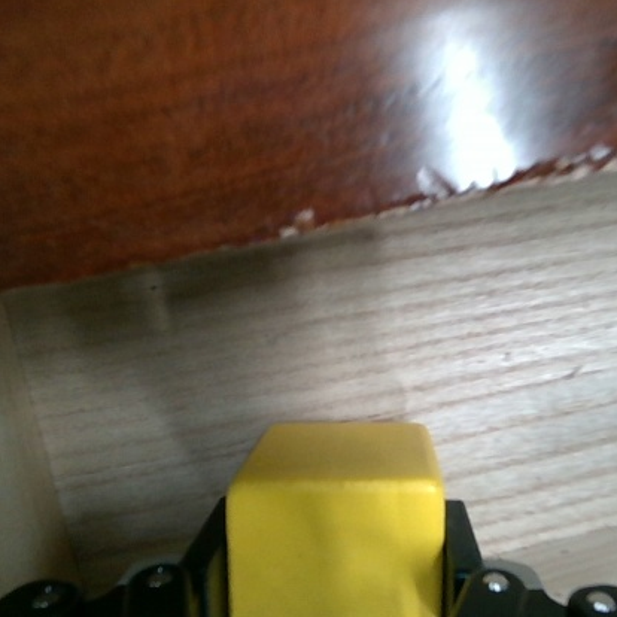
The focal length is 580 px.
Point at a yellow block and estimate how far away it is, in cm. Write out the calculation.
Location: (336, 504)
Endpoints: (228, 549), (441, 549)
Size in the image = 441 - 228 = 213 px
Actual size ~ 4.8 cm
Depth = focal length * actual size / size in the image = 580 * 4.8 / 213 = 13.1 cm
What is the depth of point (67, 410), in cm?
17.6
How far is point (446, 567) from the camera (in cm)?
13.0
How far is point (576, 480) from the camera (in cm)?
19.7
